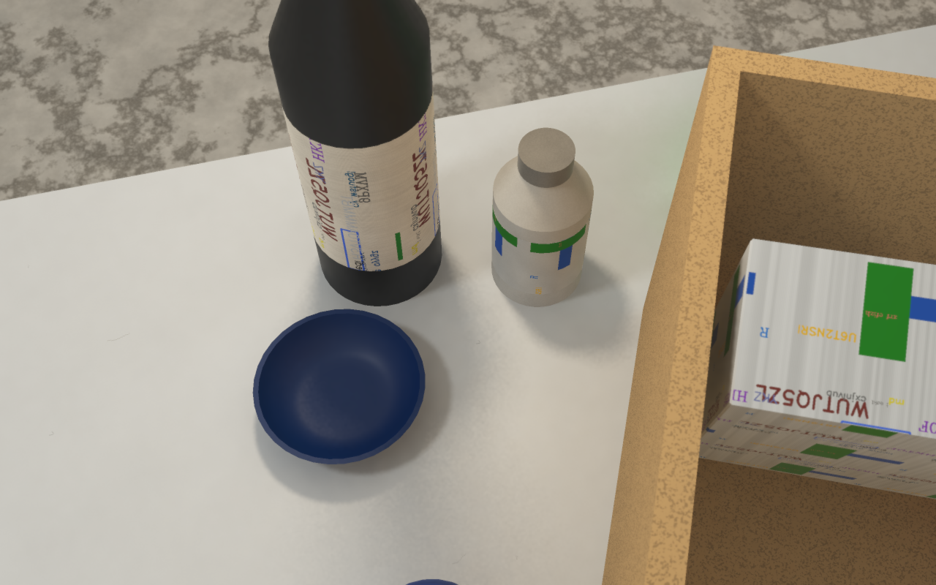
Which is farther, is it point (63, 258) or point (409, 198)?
point (63, 258)

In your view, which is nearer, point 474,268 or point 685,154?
point 685,154

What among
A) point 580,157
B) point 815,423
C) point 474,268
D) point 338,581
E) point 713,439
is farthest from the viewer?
point 580,157

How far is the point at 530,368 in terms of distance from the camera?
605 mm

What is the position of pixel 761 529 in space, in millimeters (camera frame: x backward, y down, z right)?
(-551, 126, 156)

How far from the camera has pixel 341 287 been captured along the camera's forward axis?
2.040 ft

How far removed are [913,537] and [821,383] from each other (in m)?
0.240

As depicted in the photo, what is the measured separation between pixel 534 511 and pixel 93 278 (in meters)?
0.306

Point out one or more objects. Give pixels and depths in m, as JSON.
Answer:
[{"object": "bowl", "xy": [338, 386], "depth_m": 0.596}]

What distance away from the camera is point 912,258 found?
50.9 centimetres

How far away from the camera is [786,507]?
55.7 cm

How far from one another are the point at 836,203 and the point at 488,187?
247 mm

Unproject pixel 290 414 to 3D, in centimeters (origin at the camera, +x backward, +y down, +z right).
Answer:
(-58.4, 6.9, -10.0)

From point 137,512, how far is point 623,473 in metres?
0.262

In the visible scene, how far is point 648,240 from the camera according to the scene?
650 mm

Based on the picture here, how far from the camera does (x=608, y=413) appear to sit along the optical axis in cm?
59.0

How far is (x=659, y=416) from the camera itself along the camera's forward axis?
1.221ft

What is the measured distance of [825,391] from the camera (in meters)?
0.359
